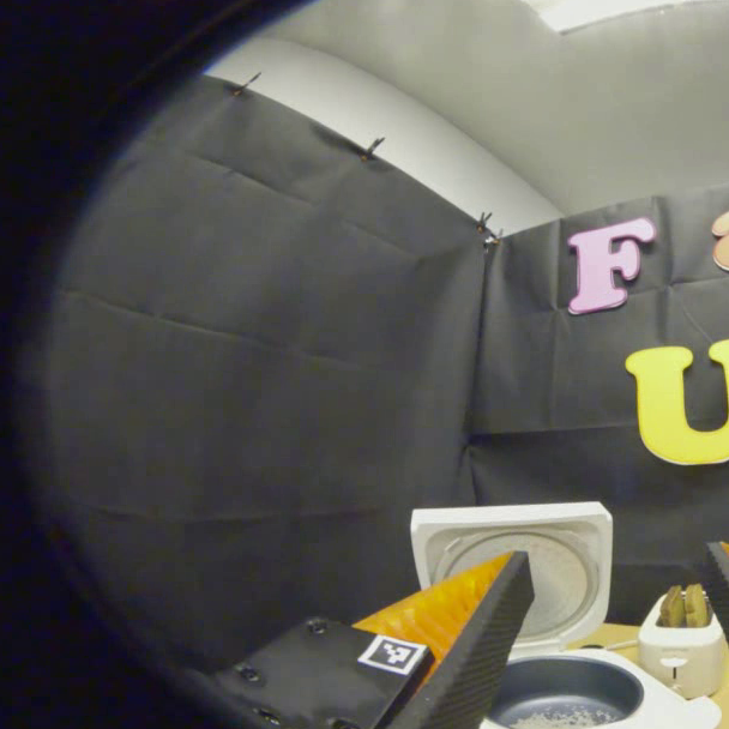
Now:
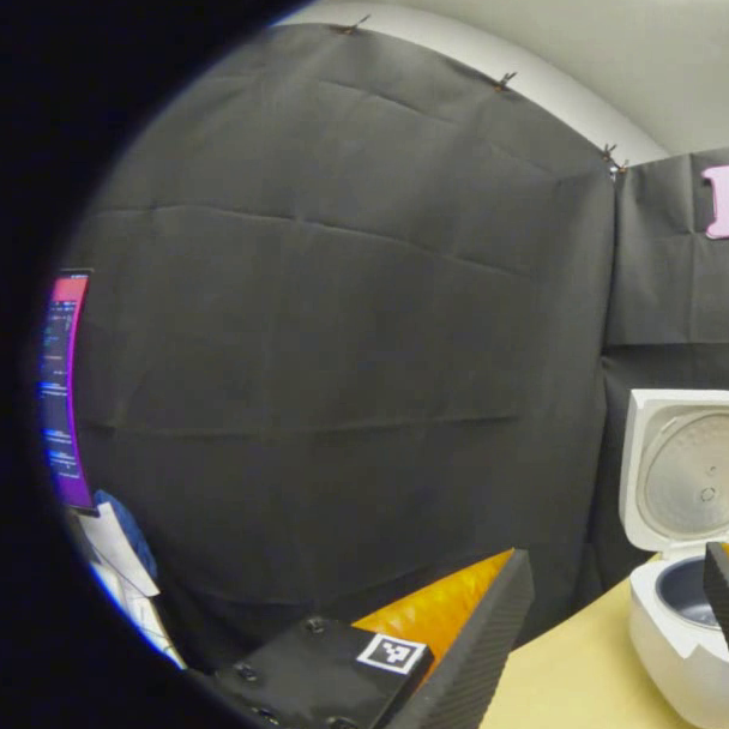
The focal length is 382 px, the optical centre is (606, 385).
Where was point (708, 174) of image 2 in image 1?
[574, 241]
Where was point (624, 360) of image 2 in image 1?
[490, 449]
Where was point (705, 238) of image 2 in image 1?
[567, 313]
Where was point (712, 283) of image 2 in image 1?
[573, 363]
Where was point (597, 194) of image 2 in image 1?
[465, 271]
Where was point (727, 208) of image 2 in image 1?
[590, 278]
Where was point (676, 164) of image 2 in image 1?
[546, 232]
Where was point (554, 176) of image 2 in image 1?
[416, 256]
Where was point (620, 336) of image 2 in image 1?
[483, 425]
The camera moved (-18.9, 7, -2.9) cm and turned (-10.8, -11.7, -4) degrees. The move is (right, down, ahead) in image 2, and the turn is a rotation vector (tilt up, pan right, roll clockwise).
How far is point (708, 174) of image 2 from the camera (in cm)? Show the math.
Same point in image 1: (574, 241)
Lens distortion: too large to triangulate
Estimated depth ~ 117.4 cm
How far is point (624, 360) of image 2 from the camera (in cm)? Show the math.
Same point in image 1: (490, 449)
Lens distortion: too large to triangulate
Estimated depth ~ 123.7 cm
